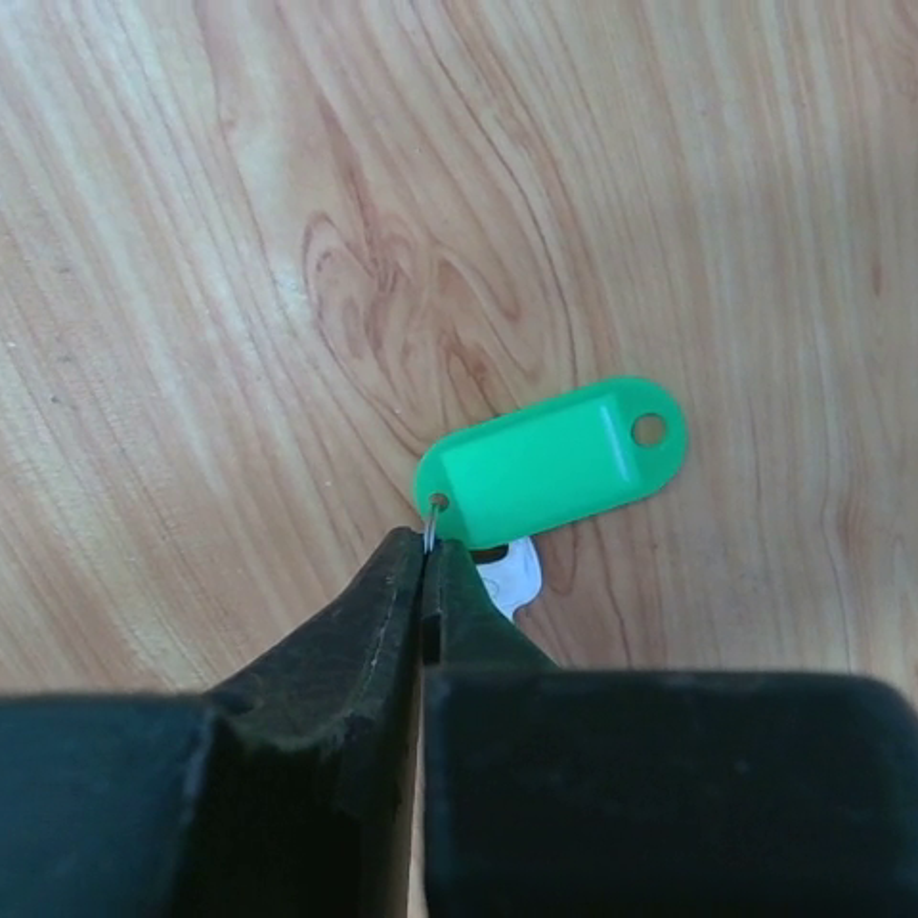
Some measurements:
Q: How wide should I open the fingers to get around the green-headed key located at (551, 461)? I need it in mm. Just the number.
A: 22
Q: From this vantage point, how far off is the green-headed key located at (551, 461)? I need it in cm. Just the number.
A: 14.4
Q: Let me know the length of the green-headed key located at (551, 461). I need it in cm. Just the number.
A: 5.0
